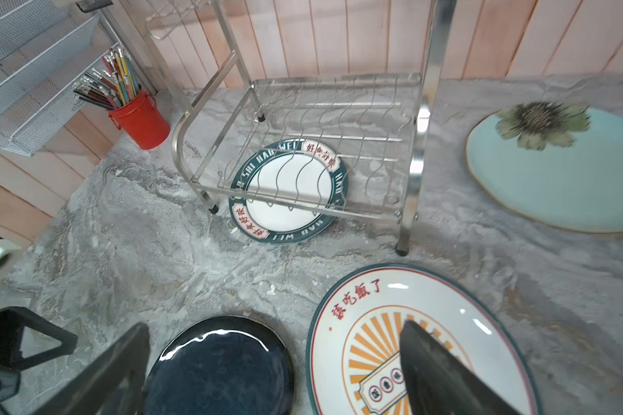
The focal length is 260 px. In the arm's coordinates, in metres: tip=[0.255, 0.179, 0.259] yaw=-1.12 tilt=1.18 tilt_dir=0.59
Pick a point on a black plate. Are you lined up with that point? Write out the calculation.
Black plate: at (221, 376)
Spot straight below the gripper: (339, 387)
Error right in the image ≈ -0.136 m
Error up in the image ≈ 0.013 m
Image right, in the arm's axes = (cos(yaw), sin(yaw)) = (cos(-1.12), sin(-1.12)) = (0.436, -0.900)
Image up, in the arm's axes = (-sin(yaw), cos(yaw)) = (0.900, 0.436)
Move = error right × image right + error up × image up = -0.136 × (0.436, -0.900) + 0.013 × (0.900, 0.436) = (-0.048, 0.128) m
New position = tip + move = (0.255, 0.179) + (-0.048, 0.128) = (0.207, 0.307) m
Distance to move = √((-0.048)² + 0.128²) = 0.137 m
Lined up (within 0.02 m)? 0.137 ≥ 0.02, so no
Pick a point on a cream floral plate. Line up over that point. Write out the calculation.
Cream floral plate: at (384, 295)
Spot straight below the gripper: (339, 387)
Error right in the image ≈ 0.066 m
Error up in the image ≈ 0.081 m
Image right, in the arm's axes = (cos(yaw), sin(yaw)) = (cos(-1.12), sin(-1.12)) = (0.436, -0.900)
Image up, in the arm's axes = (-sin(yaw), cos(yaw)) = (0.900, 0.436)
Move = error right × image right + error up × image up = 0.066 × (0.436, -0.900) + 0.081 × (0.900, 0.436) = (0.102, -0.024) m
New position = tip + move = (0.255, 0.179) + (0.102, -0.024) = (0.357, 0.155) m
Distance to move = √(0.102² + (-0.024)²) = 0.105 m
Lined up already (within 0.02 m)? 0.105 ≥ 0.02, so no
